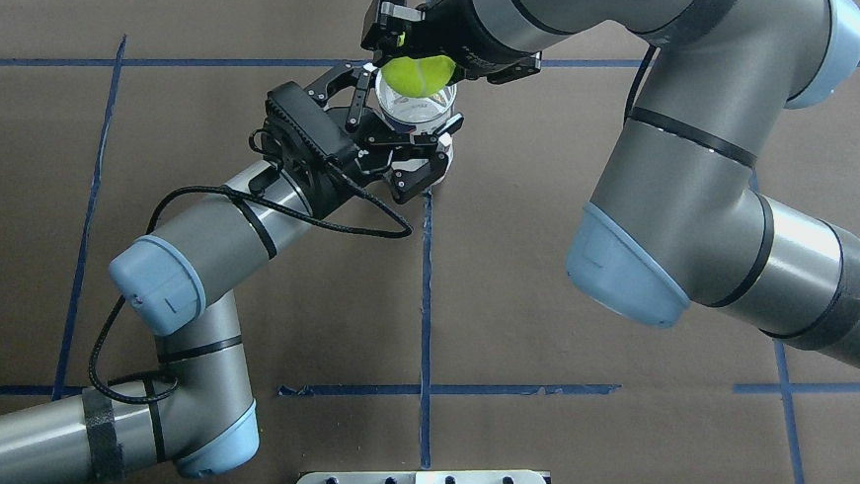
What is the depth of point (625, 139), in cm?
39.9
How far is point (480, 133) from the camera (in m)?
0.865
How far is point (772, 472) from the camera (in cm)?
72.7
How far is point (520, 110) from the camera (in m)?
0.877
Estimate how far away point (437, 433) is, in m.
0.739
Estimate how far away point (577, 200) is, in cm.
83.2
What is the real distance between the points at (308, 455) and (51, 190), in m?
0.439
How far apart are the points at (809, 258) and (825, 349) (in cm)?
6.7
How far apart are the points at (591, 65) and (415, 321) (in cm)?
39.5
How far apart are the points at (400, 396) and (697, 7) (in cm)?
56.0
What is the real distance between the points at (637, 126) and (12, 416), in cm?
54.1
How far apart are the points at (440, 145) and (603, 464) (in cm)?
38.9
